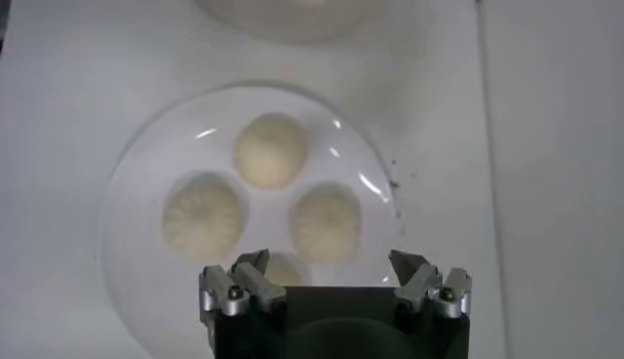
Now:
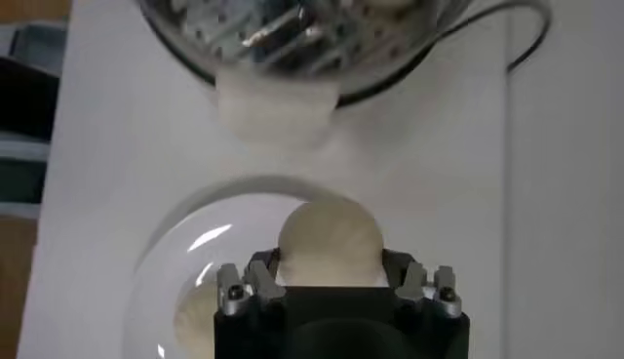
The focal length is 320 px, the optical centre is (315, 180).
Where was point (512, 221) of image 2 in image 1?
[503, 120]
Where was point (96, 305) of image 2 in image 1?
[66, 215]
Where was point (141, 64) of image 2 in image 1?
out of view
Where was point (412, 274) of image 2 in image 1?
on the gripper
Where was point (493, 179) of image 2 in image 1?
[483, 80]
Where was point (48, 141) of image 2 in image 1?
out of view
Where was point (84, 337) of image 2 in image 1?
[52, 252]
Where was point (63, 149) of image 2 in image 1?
[20, 39]
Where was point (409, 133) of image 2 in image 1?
[401, 35]
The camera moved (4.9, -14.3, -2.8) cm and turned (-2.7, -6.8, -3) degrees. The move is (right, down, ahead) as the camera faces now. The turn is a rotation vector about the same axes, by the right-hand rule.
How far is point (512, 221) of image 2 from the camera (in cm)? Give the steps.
Same point in image 1: (503, 120)
Lens distortion: small
With the camera's turn undone = (503, 120) rotated by (2.7, 6.8, 3) degrees = (564, 110)
Shift in y = 110 − 221 = -111 px
Pixels from centre = 110 − 180 = -70 px
Depth = (focal length × move down − pixels from centre × move ahead) / shift = (320 × (-14.3) − (-70) × (-2.8)) / (-111) = (-4576 − 196) / (-111) = -4772 / (-111) = 43.0 cm
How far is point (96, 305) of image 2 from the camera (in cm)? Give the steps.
Same point in image 1: (66, 215)
Lens distortion: small
With the camera's turn undone = (66, 215) rotated by (2.7, 6.8, 3) degrees = (122, 187)
Shift in y = 187 − 305 = -118 px
Pixels from centre = 187 − 180 = 7 px
Depth = (focal length × move down − pixels from centre × move ahead) / shift = (320 × (-14.3) − 7 × (-2.8)) / (-118) = (-4576 − (-19.6)) / (-118) = -4556.4 / (-118) = 38.6 cm
